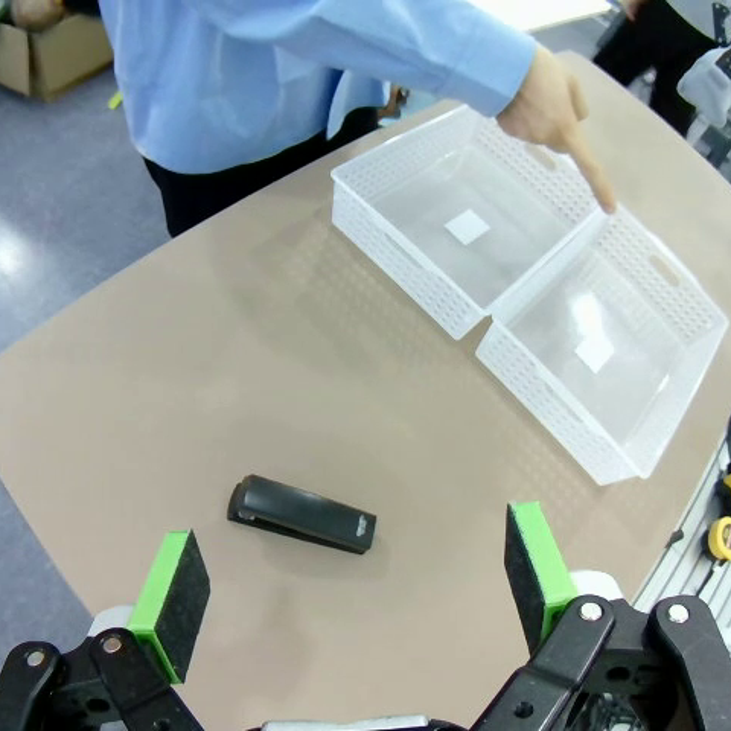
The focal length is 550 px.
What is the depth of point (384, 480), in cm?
48.5
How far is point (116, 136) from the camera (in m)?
1.83
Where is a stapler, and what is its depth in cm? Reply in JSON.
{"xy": [302, 517], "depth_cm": 41.2}
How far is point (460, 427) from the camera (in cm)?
51.8
